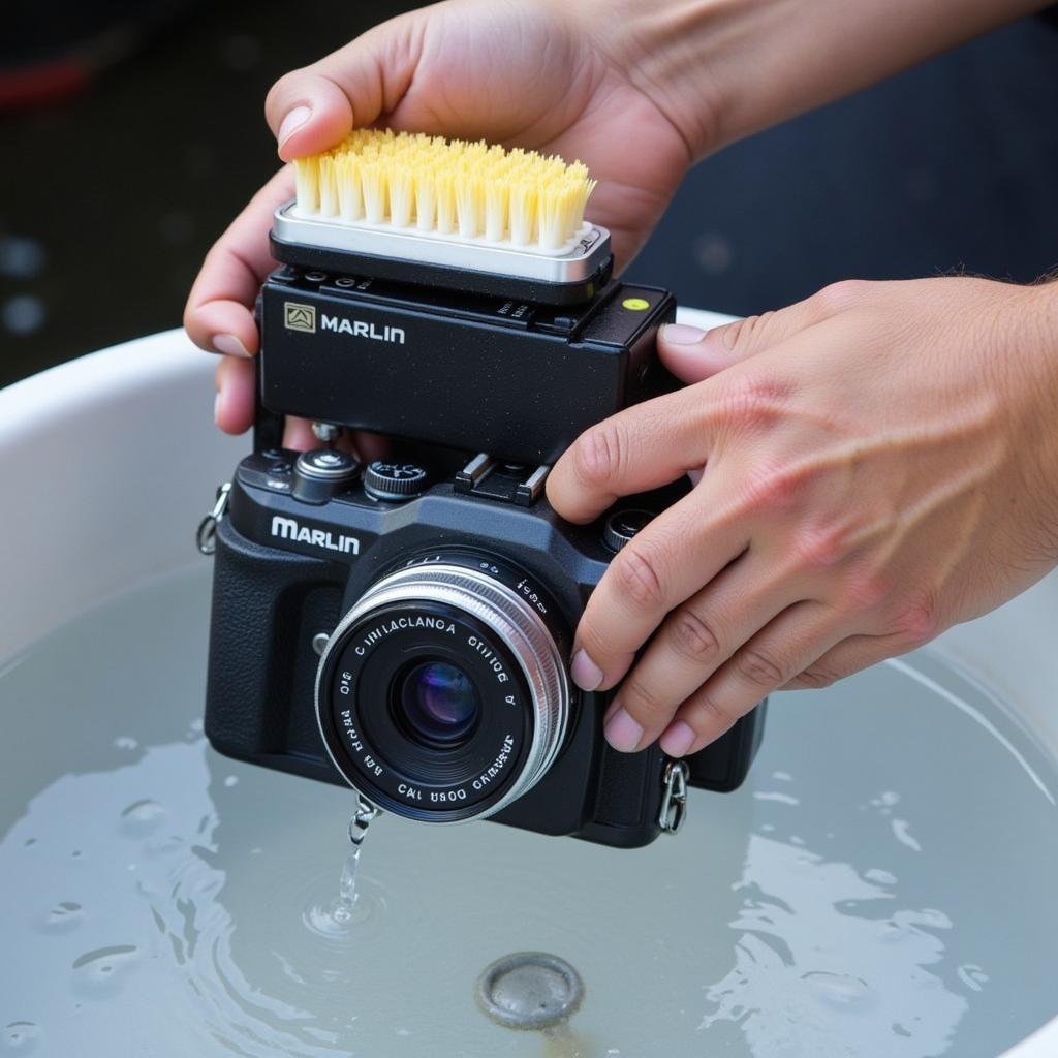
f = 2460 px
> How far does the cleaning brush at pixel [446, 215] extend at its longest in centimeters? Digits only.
8.4
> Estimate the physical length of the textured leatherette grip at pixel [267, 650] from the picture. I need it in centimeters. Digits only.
5.9
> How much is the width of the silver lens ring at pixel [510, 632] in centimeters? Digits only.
6.2
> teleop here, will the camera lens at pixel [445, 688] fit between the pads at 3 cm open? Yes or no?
No.
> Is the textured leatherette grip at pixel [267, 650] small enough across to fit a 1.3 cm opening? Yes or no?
No.
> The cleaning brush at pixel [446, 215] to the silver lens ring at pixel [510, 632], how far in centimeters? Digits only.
11.0
